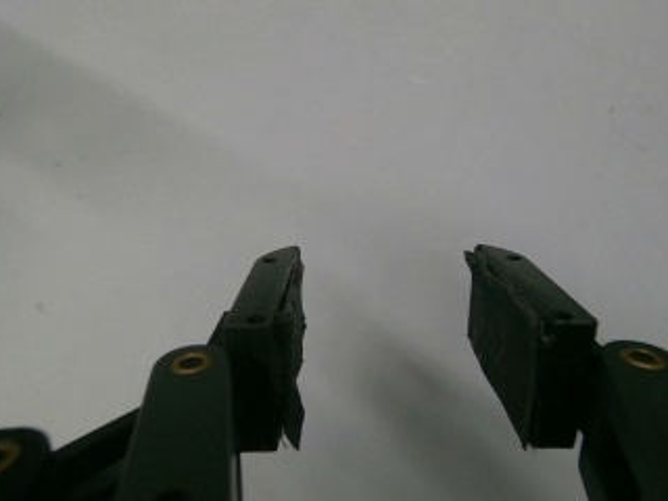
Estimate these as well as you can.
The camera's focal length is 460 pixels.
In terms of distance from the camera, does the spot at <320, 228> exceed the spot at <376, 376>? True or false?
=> True.
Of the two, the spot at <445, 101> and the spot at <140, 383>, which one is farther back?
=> The spot at <445, 101> is further away.
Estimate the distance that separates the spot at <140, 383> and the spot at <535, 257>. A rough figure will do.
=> Straight line: 12 centimeters.
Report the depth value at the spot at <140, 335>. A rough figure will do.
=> The depth is 14 centimeters.
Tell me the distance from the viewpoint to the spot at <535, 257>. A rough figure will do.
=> I'd estimate 14 centimeters.
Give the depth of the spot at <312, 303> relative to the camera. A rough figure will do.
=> It's about 14 centimeters away.
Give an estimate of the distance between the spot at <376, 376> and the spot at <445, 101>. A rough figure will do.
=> approx 11 centimeters
